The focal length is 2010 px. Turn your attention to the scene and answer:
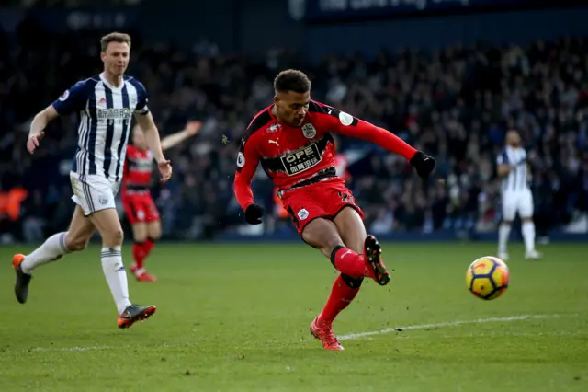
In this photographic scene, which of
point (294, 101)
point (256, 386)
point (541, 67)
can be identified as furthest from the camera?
point (541, 67)

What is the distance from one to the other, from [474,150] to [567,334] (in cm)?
3718

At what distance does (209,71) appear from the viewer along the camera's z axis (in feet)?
209

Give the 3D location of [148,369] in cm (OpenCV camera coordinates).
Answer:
(-94, 111, 1291)

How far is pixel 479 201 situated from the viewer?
50906mm

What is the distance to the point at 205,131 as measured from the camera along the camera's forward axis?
2356 inches

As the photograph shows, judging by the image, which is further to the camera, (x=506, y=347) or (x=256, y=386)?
(x=506, y=347)

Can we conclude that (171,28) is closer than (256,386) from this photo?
No

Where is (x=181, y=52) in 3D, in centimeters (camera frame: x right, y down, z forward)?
(-368, -468, 6581)

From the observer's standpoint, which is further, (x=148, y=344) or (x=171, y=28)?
(x=171, y=28)

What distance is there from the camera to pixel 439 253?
138ft

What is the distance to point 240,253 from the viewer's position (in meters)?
45.3

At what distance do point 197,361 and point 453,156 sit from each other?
39.8m

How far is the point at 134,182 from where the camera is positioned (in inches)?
1243

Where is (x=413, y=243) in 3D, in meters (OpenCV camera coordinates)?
(3.06, 1.21, 51.25)

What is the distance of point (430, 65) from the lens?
57562 mm

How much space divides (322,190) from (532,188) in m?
35.1

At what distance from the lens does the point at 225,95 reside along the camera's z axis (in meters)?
62.1

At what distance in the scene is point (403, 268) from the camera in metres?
34.2

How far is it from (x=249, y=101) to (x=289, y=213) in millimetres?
45600

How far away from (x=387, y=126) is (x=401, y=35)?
22.8 feet

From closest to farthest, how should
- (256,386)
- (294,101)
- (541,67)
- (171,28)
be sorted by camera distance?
(256,386), (294,101), (541,67), (171,28)

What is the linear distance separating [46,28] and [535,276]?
135 feet
